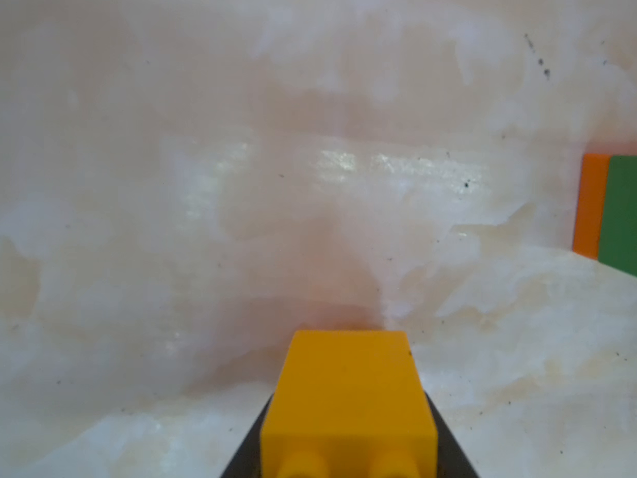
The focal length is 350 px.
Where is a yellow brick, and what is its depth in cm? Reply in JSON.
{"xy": [348, 430], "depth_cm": 6.4}
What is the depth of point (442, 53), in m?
0.100
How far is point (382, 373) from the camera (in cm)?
8.0
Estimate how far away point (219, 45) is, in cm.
9.0
